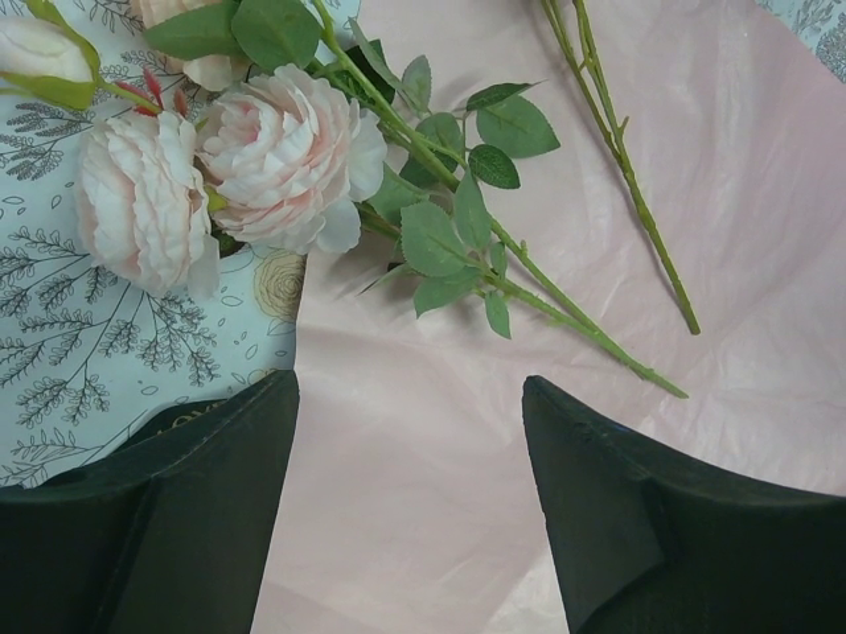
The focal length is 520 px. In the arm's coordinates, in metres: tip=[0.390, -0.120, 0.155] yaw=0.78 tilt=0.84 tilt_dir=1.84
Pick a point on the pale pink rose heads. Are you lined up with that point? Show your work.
Pale pink rose heads: pixel (286, 159)
Spot straight below the gripper: (286, 316)
Gap right in the picture ≈ -0.018 m
Gap up in the picture ≈ 0.068 m
Picture right, in the arm's axes = (cos(yaw), sin(yaw)) = (cos(0.78), sin(0.78)) = (0.711, 0.703)
Picture up, in the arm's axes = (-sin(yaw), cos(yaw)) = (-0.703, 0.711)
Move = gap right × picture right + gap up × picture up = -0.018 × (0.711, 0.703) + 0.068 × (-0.703, 0.711) = (-0.061, 0.036) m
Goal = tip + move = (0.390, -0.120) + (-0.061, 0.036) = (0.329, -0.084) m
Length of the move = √((-0.061)² + 0.036²) = 0.071 m
Lined up (within 0.02 m)? 0.071 ≥ 0.02, so no
